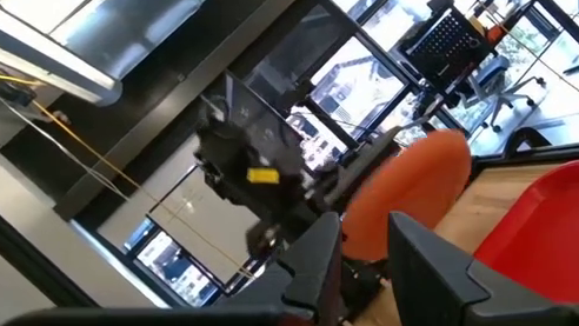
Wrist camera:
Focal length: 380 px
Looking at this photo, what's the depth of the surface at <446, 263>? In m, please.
0.07
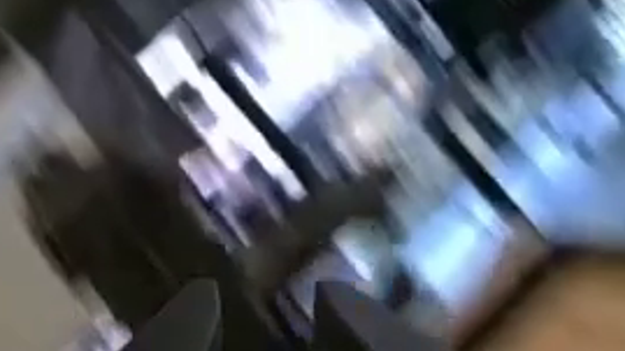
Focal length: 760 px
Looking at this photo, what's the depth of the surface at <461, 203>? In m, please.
3.28
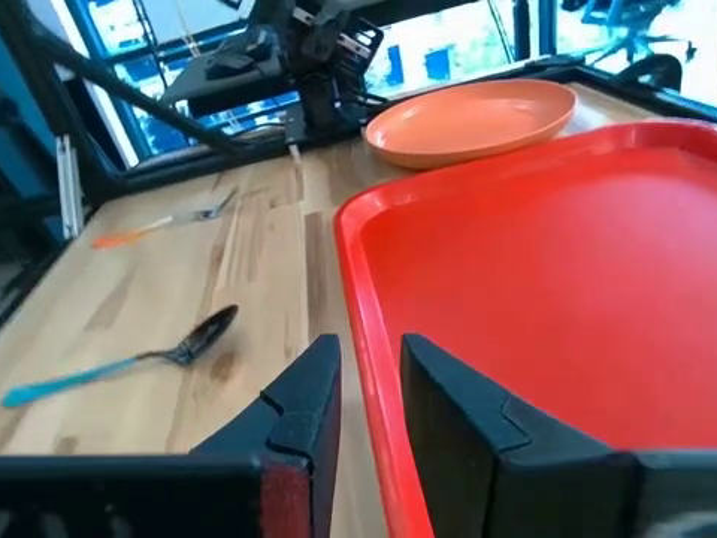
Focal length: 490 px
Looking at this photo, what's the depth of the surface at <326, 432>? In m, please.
0.07
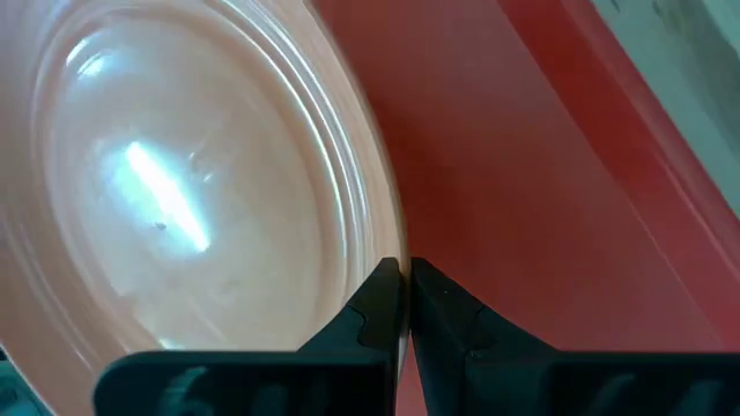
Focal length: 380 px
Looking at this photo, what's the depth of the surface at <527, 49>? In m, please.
0.16
